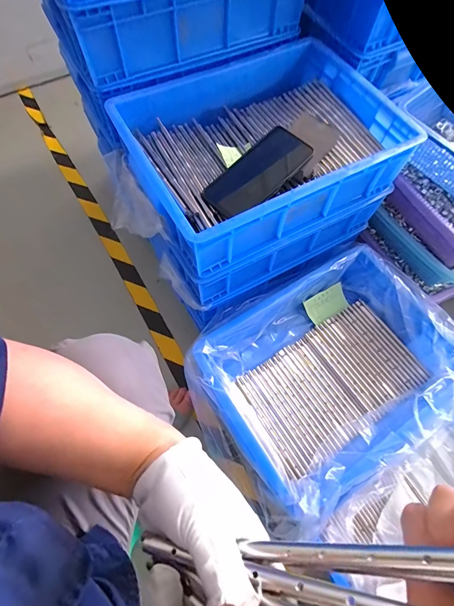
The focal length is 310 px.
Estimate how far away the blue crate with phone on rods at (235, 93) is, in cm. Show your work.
Opposite edges: (154, 208), (381, 93)
Real span ≈ 43.6 cm
Span in the image = √((381 - 154)² + (208 - 93)²) = 254 px
Depth = focal length · real span / span in the image = 310 · 43.6 / 254 = 53.2 cm
